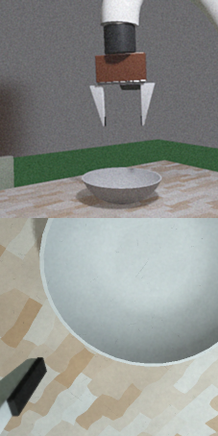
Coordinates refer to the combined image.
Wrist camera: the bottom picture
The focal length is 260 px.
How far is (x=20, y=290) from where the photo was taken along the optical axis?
266mm

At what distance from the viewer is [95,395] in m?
0.321

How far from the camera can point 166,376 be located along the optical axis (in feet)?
0.949

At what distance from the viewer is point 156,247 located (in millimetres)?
213

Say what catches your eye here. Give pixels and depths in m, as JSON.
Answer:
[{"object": "bowl", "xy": [150, 261], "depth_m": 0.221}]
